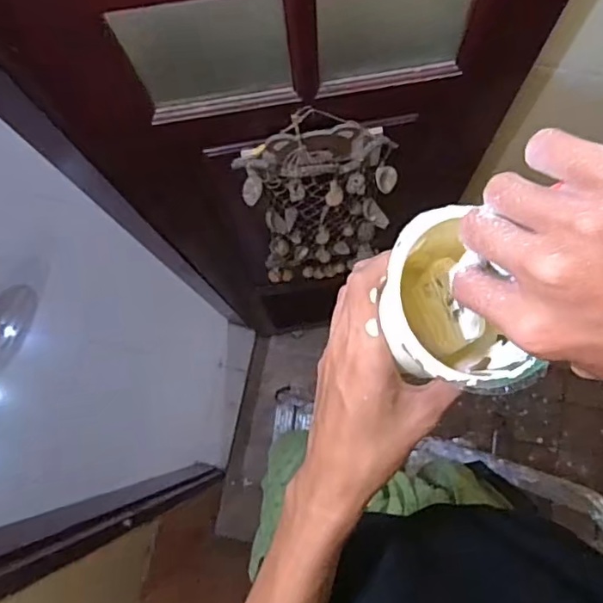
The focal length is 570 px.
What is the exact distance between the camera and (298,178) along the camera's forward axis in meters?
0.946

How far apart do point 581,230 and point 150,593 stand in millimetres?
1495

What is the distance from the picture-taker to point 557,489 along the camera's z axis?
78.3cm

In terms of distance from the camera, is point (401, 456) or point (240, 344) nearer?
point (401, 456)

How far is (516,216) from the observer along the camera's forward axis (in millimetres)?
210

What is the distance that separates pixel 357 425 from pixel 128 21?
56.8cm

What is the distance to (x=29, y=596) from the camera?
3.603 feet

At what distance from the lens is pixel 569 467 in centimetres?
229.9

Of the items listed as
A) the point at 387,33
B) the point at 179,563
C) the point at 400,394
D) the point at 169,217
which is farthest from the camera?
the point at 179,563

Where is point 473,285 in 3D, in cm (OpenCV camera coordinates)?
(7.1, -0.7, 22.9)

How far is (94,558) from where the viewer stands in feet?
4.158

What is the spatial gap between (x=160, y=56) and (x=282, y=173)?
26.3 cm

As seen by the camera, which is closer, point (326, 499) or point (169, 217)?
point (326, 499)

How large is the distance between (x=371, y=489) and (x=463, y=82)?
65.0cm

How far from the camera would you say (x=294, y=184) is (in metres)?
0.955

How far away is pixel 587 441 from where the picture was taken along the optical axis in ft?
7.516

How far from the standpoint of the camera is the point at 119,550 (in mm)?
1326

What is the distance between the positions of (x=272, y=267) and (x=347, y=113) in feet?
2.096

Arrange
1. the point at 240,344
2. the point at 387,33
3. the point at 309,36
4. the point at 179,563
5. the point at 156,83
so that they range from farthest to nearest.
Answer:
the point at 240,344 > the point at 179,563 > the point at 387,33 > the point at 156,83 > the point at 309,36

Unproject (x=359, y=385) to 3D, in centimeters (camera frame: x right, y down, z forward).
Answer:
(3.4, 4.8, 32.2)

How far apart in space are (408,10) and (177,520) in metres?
1.371

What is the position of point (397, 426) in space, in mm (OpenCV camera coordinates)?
(57, 72, 326)

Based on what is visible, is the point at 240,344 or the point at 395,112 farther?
the point at 240,344
